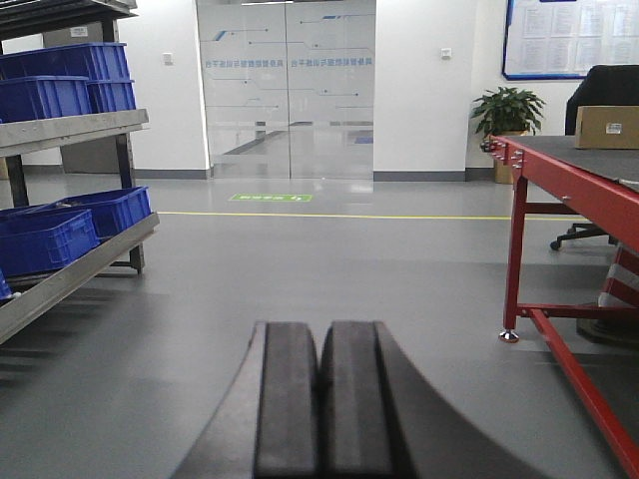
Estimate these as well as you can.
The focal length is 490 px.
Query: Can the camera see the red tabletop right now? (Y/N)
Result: Y
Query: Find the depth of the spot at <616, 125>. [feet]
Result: The camera is separated from the spot at <616, 125> by 6.0 ft.
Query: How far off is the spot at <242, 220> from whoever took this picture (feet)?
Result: From the lens, the spot at <242, 220> is about 12.5 ft away.
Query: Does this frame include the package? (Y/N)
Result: Y
